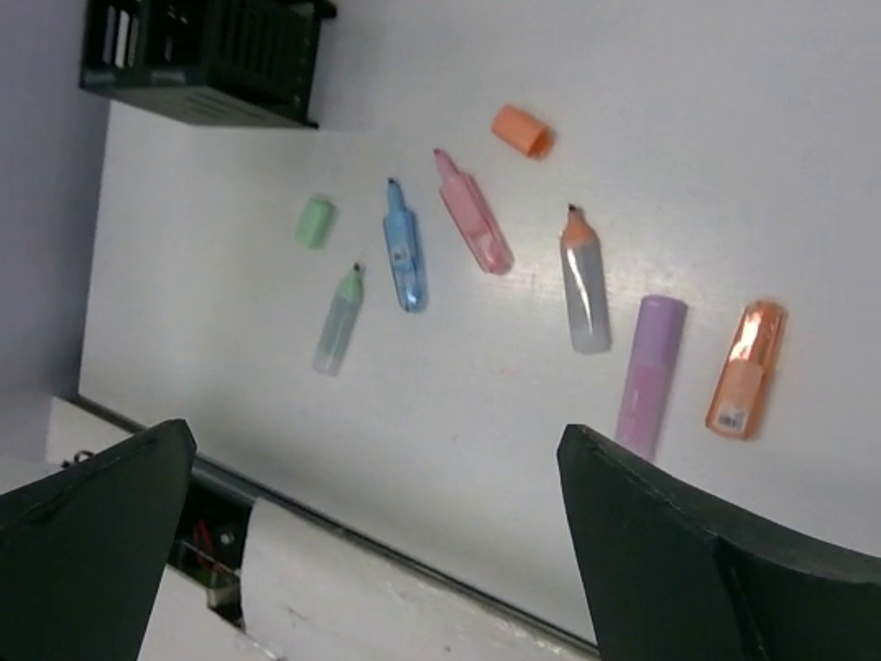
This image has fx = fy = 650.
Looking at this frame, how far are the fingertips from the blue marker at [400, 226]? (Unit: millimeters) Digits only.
398
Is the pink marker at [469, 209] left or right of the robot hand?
right
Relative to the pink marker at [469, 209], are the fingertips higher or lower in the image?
lower
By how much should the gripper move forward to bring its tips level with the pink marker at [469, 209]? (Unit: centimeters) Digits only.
32.2
